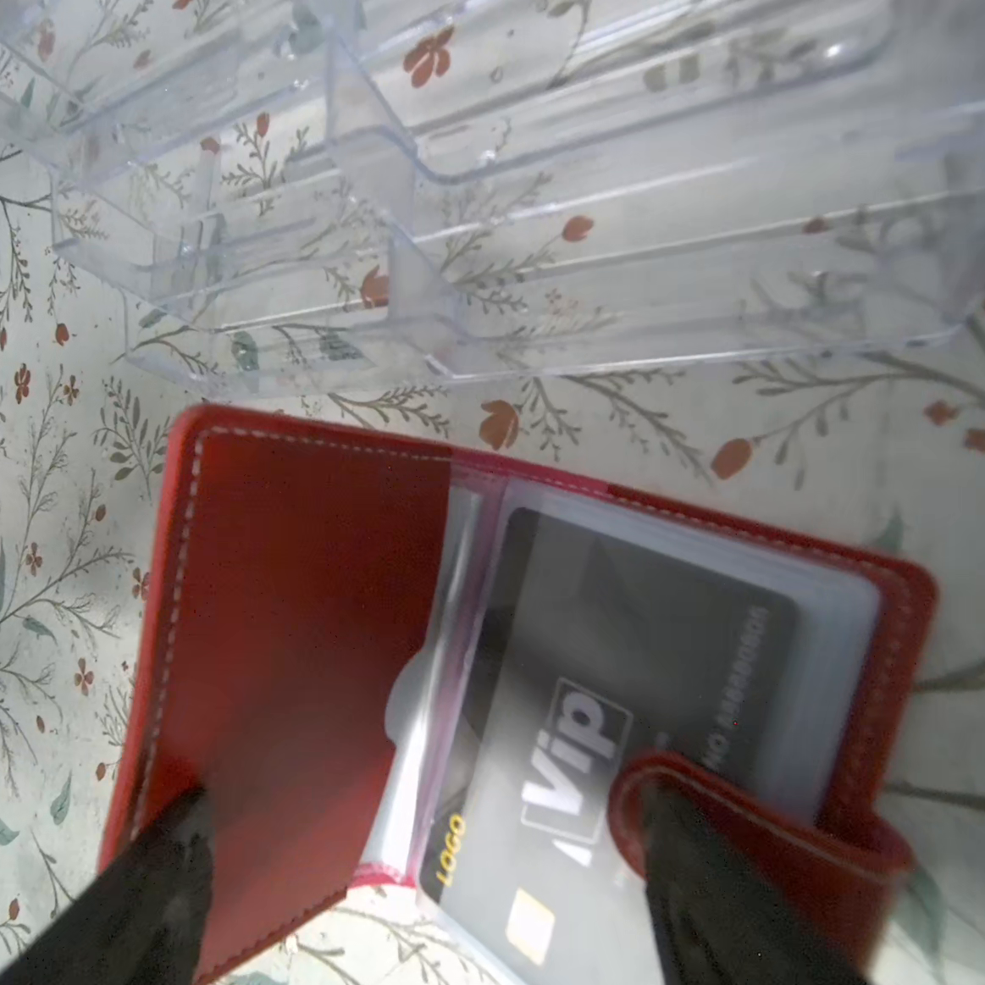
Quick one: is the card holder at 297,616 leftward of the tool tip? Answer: yes
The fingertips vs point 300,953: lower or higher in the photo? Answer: The fingertips are higher in the photo.
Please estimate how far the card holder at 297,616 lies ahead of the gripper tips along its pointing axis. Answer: Close to 0.019 m.
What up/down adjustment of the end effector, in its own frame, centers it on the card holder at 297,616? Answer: Move the gripper 0.026 m up.
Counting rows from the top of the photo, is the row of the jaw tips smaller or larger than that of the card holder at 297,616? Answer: The row number is larger for the jaw tips.
